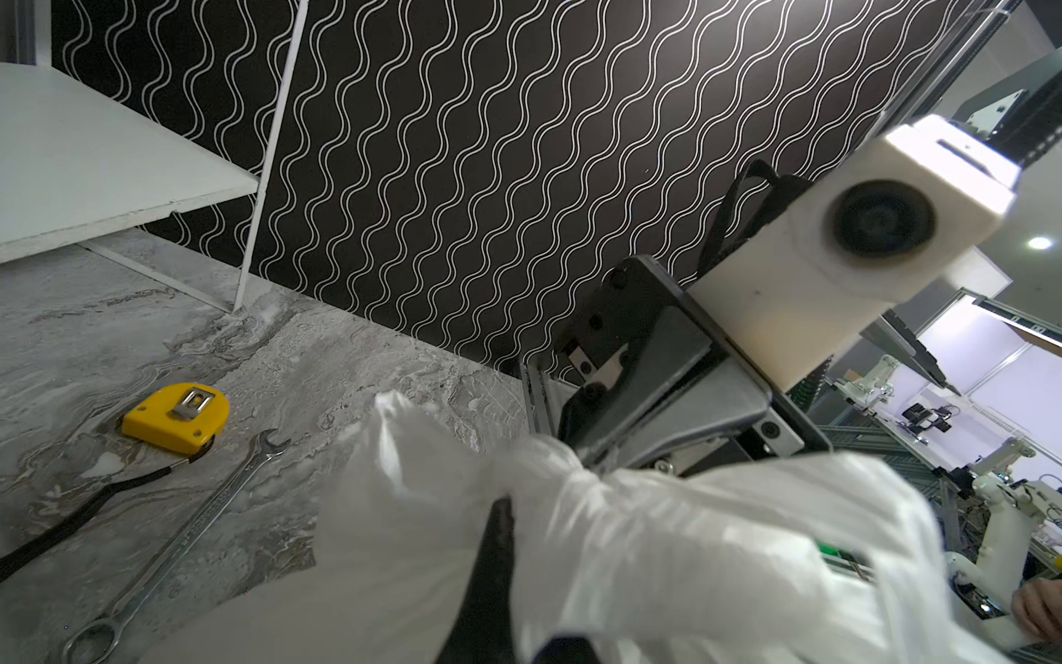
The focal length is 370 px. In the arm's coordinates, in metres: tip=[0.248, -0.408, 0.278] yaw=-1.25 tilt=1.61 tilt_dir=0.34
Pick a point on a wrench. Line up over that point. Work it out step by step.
Wrench: at (112, 621)
Where the gripper would land: (518, 525)
Offset right in the picture ≈ -0.139 m
Offset up in the picture ≈ 0.069 m (as if seen from straight overhead; perspective puts the point's pixel below the landing spot)
Picture right, in the arm's axes = (cos(yaw), sin(yaw)) = (cos(-1.25), sin(-1.25)) = (0.315, -0.949)
Picture up, in the arm's axes = (-sin(yaw), cos(yaw)) = (0.949, 0.315)
Move = offset right · picture right + offset up · picture up = -0.139 · (0.315, -0.949) + 0.069 · (0.949, 0.315) = (0.022, 0.154) m
Goal = tip + move = (0.248, -0.408) + (0.022, 0.154) = (0.270, -0.254) m
Length of the move = √(0.022² + 0.154²) = 0.156 m
Lined up before moving (within 0.02 m)? 0.156 ≥ 0.02, so no
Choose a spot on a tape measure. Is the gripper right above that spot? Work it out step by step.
Tape measure: at (182, 416)
Where the gripper would land: (518, 525)
Offset right in the picture ≈ -0.195 m
Offset up in the picture ≈ 0.189 m
Picture right, in the arm's axes = (cos(yaw), sin(yaw)) = (cos(-1.25), sin(-1.25)) = (0.315, -0.949)
Picture up, in the arm's axes = (-sin(yaw), cos(yaw)) = (0.949, 0.315)
Move = offset right · picture right + offset up · picture up = -0.195 · (0.315, -0.949) + 0.189 · (0.949, 0.315) = (0.118, 0.245) m
Goal = tip + move = (0.248, -0.408) + (0.118, 0.245) = (0.366, -0.163) m
Length of the move = √(0.118² + 0.245²) = 0.272 m
Lined up (within 0.02 m)? 0.272 ≥ 0.02, so no
